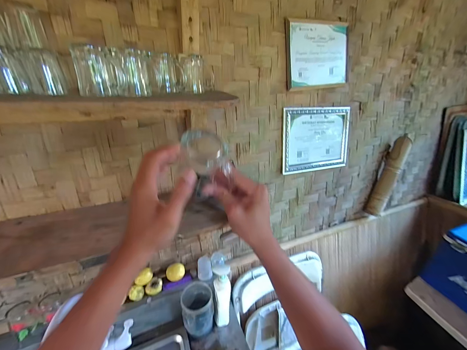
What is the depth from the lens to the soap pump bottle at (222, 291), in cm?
65.2
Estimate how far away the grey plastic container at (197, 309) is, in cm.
66.8
